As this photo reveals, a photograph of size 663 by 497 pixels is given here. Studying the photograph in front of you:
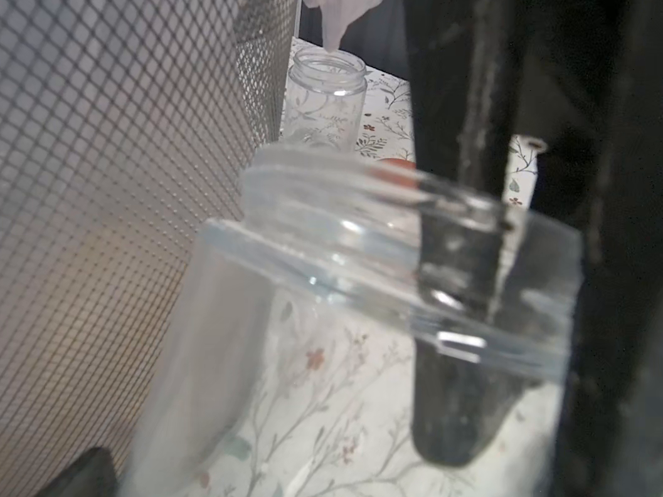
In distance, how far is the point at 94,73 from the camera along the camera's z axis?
0.10 metres

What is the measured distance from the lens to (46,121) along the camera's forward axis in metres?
0.10

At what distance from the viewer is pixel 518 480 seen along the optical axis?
0.197 feet

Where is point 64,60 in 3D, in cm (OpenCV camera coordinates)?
(-6.1, -4.0, 9.3)

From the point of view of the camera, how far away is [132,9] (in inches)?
3.91

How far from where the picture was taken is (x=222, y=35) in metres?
0.13

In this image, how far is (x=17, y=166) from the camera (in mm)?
98

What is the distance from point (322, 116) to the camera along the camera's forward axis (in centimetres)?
43.5

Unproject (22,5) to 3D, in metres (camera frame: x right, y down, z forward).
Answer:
(-0.062, -0.046, 0.082)

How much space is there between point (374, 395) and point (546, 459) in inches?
0.97

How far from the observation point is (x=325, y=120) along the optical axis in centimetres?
43.8

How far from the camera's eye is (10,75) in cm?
8.7

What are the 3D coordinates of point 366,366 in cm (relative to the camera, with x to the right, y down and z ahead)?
(0.5, 1.5, 5.9)
